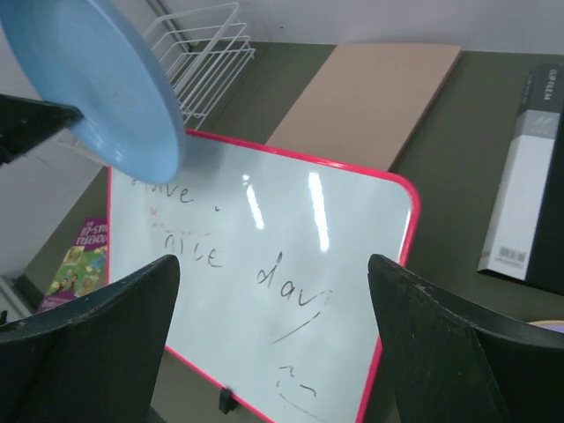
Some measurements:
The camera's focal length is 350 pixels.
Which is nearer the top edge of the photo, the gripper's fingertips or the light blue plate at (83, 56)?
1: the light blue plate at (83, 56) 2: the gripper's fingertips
1
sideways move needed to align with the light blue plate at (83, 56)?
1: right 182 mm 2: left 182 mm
2
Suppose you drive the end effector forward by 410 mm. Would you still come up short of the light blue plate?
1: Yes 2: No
2
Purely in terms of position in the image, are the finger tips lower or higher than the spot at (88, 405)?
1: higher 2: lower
1
